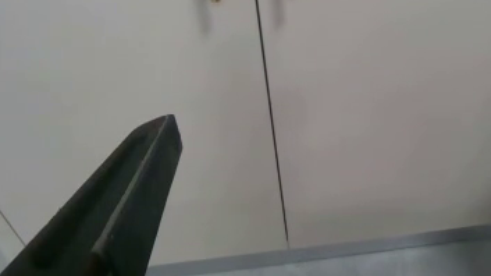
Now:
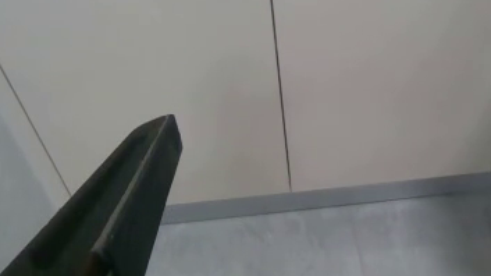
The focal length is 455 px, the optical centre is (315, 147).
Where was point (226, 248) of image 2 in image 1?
out of view
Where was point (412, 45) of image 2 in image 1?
[430, 92]
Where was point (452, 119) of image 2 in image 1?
[473, 168]
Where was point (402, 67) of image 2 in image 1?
[418, 116]
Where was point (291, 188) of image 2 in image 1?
[289, 245]
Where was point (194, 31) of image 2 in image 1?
[168, 84]
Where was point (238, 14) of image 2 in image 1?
[222, 64]
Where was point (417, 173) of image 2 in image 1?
[431, 224]
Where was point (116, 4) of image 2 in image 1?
[71, 56]
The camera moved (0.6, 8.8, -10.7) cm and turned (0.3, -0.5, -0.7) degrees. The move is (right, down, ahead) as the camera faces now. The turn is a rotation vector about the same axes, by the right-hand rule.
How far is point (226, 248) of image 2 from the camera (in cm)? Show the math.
Match in image 1: out of view, so can't triangulate
Depth ≈ 93.6 cm
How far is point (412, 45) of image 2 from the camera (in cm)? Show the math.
Match in image 1: (430, 92)
Lens distortion: small
Corrected for the turn = (430, 92) rotated by (-0.3, 0.5, 0.7) degrees = (435, 96)
Shift in y = 96 - 45 = 51 px
Pixels from centre = 96 - 147 = -51 px
Depth = (focal length × move down - pixels from centre × move ahead) / shift = (455 × 8.8 - (-51) × (-10.7)) / 51 = (4004 - 545.7) / 51 = 3458.3 / 51 = 67.8 cm
